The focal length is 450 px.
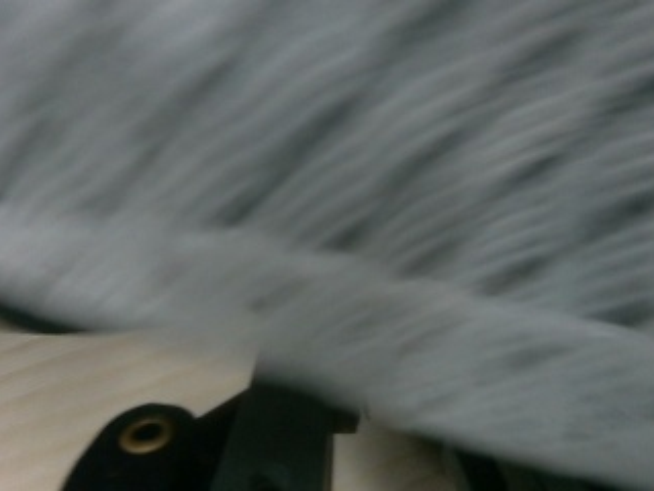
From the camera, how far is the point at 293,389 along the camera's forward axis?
62 millimetres

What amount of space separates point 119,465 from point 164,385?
0.038 meters

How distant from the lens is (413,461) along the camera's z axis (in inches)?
3.45

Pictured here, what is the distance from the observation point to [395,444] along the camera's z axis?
0.089 meters

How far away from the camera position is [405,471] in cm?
8.7

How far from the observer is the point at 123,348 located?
0.294ft

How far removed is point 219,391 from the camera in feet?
0.292

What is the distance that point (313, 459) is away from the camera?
0.168 ft

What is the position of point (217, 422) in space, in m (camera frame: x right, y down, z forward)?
(-0.014, 0.023, 0.059)

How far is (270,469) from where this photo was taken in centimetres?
4.9

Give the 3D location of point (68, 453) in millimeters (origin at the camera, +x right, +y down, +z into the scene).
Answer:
(-48, 39, 82)

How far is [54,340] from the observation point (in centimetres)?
8.9

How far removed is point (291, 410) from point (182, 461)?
0.014 meters

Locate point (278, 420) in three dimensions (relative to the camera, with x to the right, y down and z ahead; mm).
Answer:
(-6, 22, 57)
